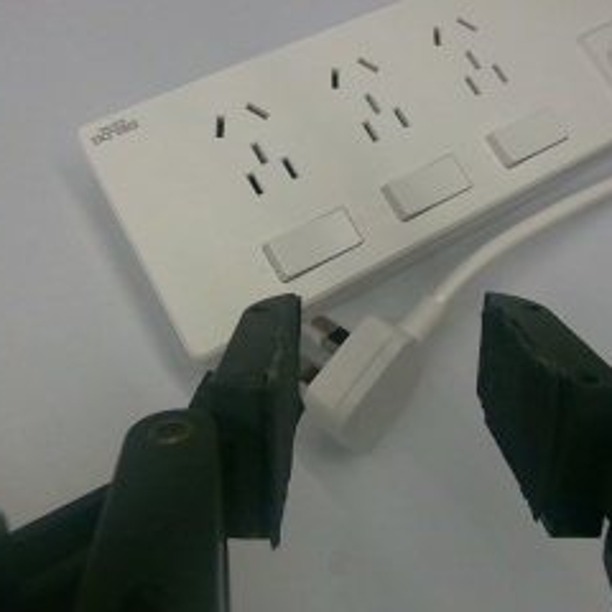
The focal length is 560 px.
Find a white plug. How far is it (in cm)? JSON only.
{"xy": [363, 386], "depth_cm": 15.3}
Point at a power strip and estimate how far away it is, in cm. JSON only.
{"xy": [302, 172], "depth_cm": 17.9}
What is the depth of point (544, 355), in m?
0.081
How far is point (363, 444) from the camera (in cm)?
17.0
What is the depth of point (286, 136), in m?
0.182
